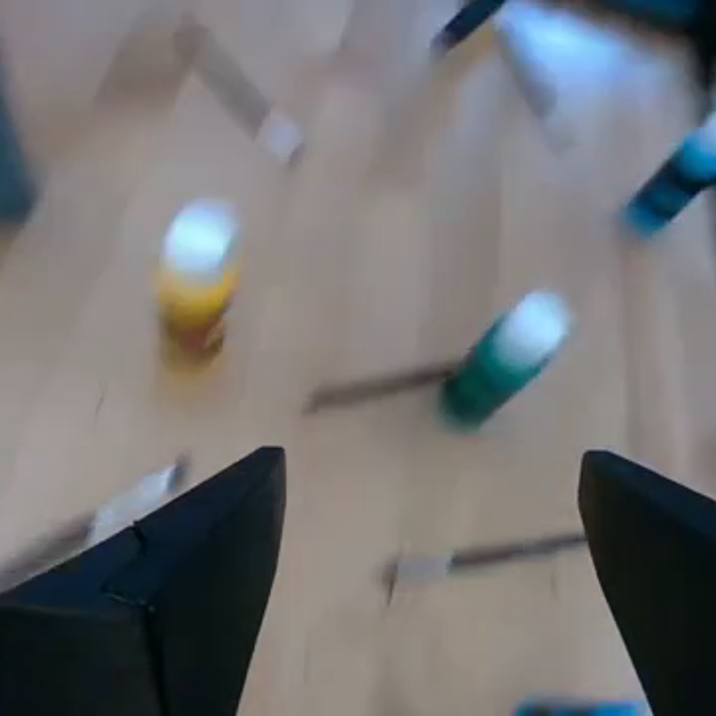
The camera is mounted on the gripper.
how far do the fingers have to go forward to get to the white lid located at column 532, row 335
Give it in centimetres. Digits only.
19.1
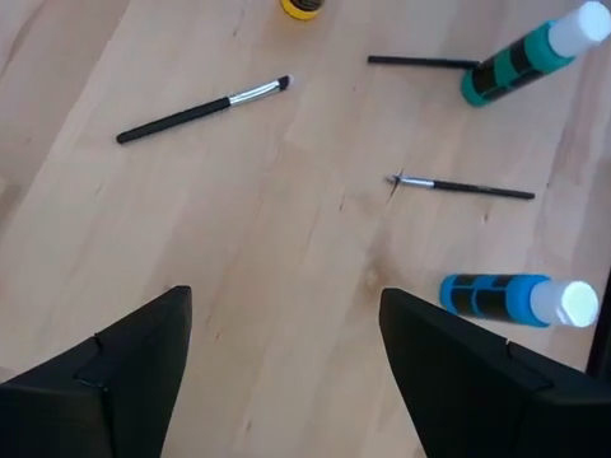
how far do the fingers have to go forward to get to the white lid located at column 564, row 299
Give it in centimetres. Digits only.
11.3
